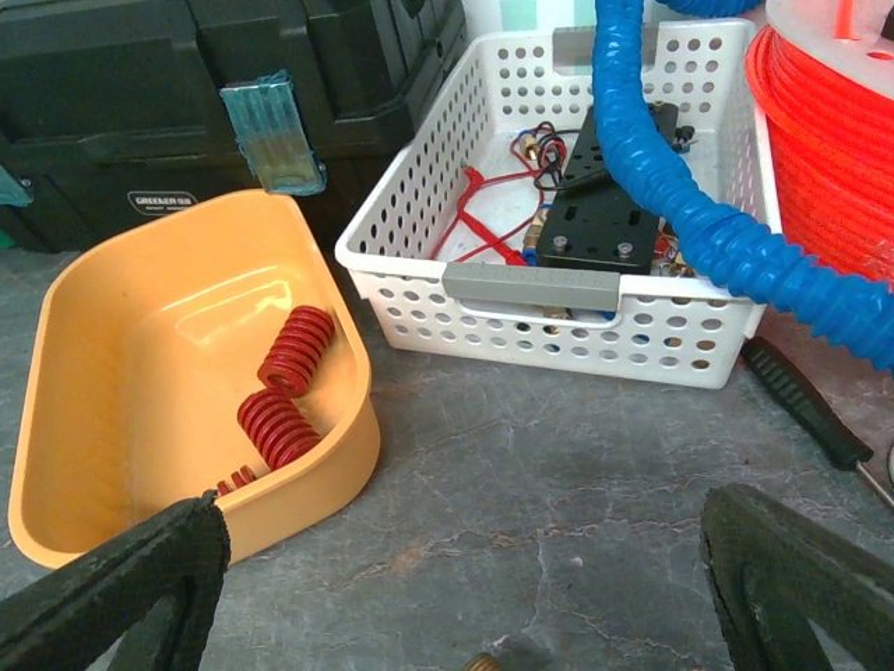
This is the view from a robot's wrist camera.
The fingertips would draw level with the orange tray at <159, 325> after a forward move of 272 millimeters.
Counting only the direction the gripper points, the white basket at <678, 332> is ahead of the jaw tips by 156 millimeters.
Aligning the TCP with the orange tray requires a shift to the left.
The lateral offset of the blue hose at <746, 259> from the gripper fingertips is 107 millimeters to the right.
Distance from the claw tips to the small red spring at <289, 364> is estimated at 230 millimeters.
Seen from the wrist camera, the white basket at <678, 332> is offset from the fingertips by 105 millimeters to the right.
